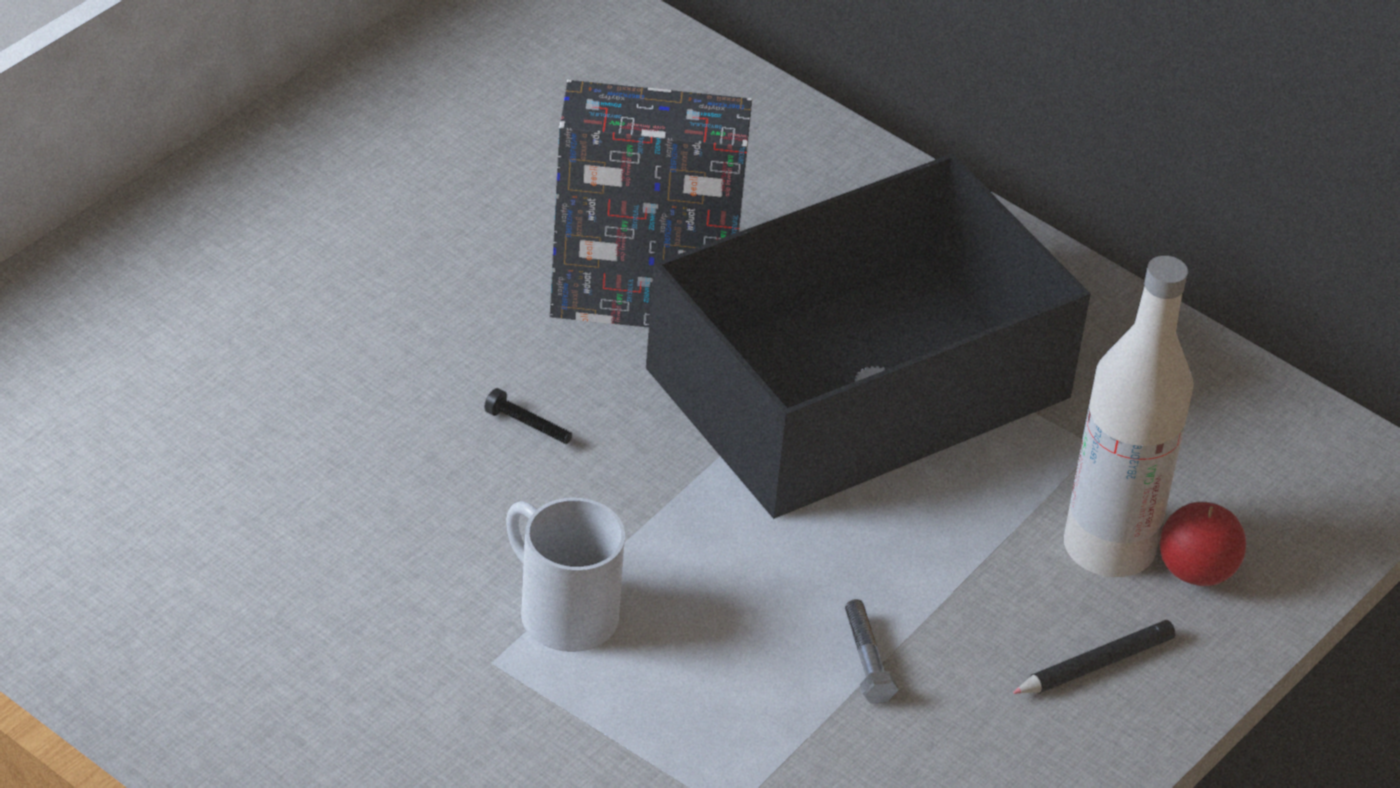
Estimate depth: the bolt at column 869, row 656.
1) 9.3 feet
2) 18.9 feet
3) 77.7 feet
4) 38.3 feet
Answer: 1)
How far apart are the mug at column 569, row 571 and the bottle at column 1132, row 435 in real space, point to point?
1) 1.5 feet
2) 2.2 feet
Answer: 1)
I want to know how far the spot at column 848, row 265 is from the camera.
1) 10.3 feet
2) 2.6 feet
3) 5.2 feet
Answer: 1)
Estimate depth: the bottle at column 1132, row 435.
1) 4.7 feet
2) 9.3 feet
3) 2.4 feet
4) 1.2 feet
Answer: 2)
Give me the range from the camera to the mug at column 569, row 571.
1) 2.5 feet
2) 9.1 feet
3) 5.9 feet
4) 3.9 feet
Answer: 2)
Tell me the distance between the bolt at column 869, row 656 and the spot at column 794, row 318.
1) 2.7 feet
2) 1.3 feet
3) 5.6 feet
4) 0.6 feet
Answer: 2)
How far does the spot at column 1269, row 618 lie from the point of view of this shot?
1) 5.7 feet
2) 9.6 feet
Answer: 2)
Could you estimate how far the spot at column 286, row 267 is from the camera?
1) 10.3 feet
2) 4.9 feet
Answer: 1)
